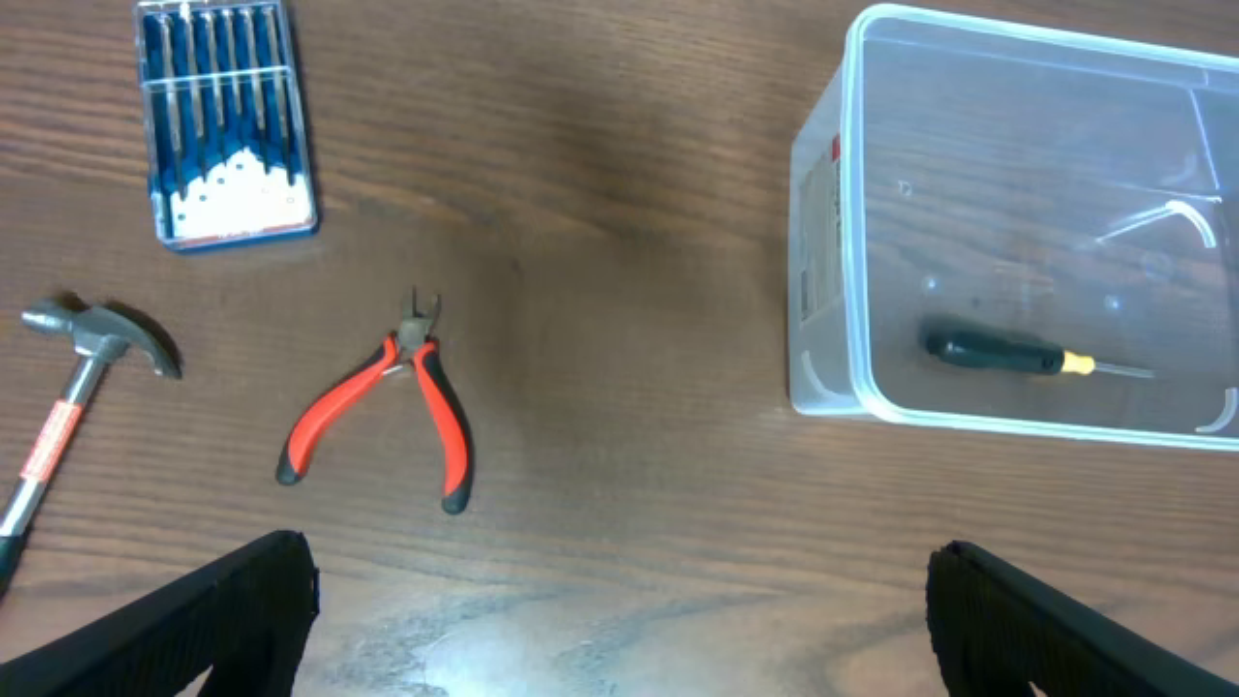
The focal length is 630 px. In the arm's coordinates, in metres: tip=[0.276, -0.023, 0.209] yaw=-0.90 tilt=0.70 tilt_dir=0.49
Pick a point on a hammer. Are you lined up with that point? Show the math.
Hammer: at (101, 332)
Where the gripper would land if it went straight down: (554, 518)
Offset right in the picture ≈ -0.209 m
Offset up in the picture ≈ 0.081 m
Picture right, in the arm's axes = (cos(yaw), sin(yaw)) = (cos(-0.90), sin(-0.90)) = (0.622, -0.783)
Picture up, in the arm's axes = (-sin(yaw), cos(yaw)) = (0.783, 0.622)
Move = offset right × picture right + offset up × picture up = -0.209 × (0.622, -0.783) + 0.081 × (0.783, 0.622) = (-0.067, 0.214) m
Goal = tip + move = (0.276, -0.023) + (-0.067, 0.214) = (0.209, 0.191) m
Distance to move = √((-0.067)² + 0.214²) = 0.224 m
Lined up (within 0.02 m)? 0.224 ≥ 0.02, so no
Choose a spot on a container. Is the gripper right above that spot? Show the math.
Container: at (1017, 151)
Where the gripper would land if it went straight down: (554, 518)
Offset right in the picture ≈ 0.273 m
Offset up in the picture ≈ 0.215 m
Picture right, in the arm's axes = (cos(yaw), sin(yaw)) = (cos(-0.90), sin(-0.90)) = (0.622, -0.783)
Picture up, in the arm's axes = (-sin(yaw), cos(yaw)) = (0.783, 0.622)
Move = offset right × picture right + offset up × picture up = 0.273 × (0.622, -0.783) + 0.215 × (0.783, 0.622) = (0.338, -0.080) m
Goal = tip + move = (0.276, -0.023) + (0.338, -0.080) = (0.614, -0.103) m
Distance to move = √(0.338² + (-0.080)²) = 0.347 m
Lined up (within 0.02 m)? 0.347 ≥ 0.02, so no
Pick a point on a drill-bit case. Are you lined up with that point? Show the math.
Drill-bit case: at (217, 66)
Where the gripper would land if it went straight down: (554, 518)
Offset right in the picture ≈ -0.180 m
Offset up in the picture ≈ 0.224 m
Picture right, in the arm's axes = (cos(yaw), sin(yaw)) = (cos(-0.90), sin(-0.90)) = (0.622, -0.783)
Picture up, in the arm's axes = (-sin(yaw), cos(yaw)) = (0.783, 0.622)
Move = offset right × picture right + offset up × picture up = -0.180 × (0.622, -0.783) + 0.224 × (0.783, 0.622) = (0.063, 0.280) m
Goal = tip + move = (0.276, -0.023) + (0.063, 0.280) = (0.339, 0.257) m
Distance to move = √(0.063² + 0.280²) = 0.287 m
Lined up (within 0.02 m)? 0.287 ≥ 0.02, so no
